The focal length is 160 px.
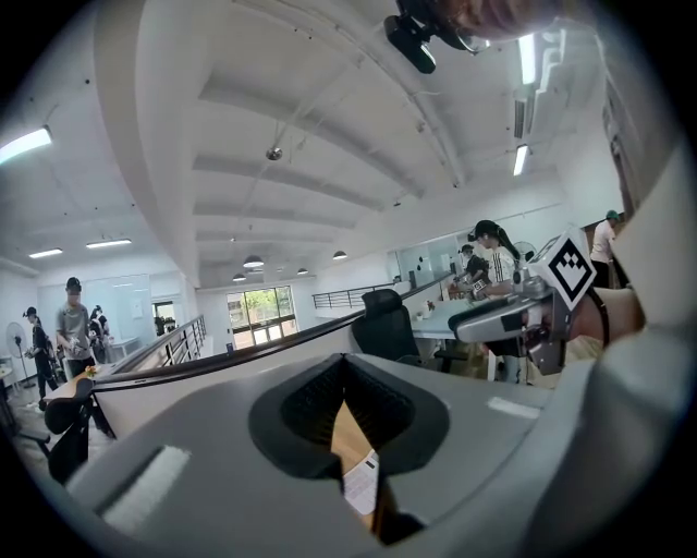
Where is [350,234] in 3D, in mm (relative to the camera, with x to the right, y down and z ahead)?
(173, -1745, 6550)

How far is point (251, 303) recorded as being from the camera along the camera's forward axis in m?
5.718

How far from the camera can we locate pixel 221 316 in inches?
211.02

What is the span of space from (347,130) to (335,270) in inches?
197.15

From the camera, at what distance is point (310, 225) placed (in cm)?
552.7

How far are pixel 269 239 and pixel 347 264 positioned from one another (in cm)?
306.2

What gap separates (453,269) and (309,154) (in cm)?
493.3

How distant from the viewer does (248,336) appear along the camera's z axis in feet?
18.363

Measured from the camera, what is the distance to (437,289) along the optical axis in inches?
95.81

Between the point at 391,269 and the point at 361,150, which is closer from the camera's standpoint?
the point at 361,150

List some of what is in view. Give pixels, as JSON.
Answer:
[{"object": "calculator", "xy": [364, 482]}]

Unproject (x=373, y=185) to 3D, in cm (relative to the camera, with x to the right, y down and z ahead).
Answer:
(75.2, -255.1, 418.4)

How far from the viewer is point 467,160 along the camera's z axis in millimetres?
2913

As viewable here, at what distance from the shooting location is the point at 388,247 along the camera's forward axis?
5.713 m

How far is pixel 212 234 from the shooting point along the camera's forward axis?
415.1 centimetres

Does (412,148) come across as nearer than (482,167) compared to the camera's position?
Yes

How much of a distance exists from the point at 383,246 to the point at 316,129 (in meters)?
4.419
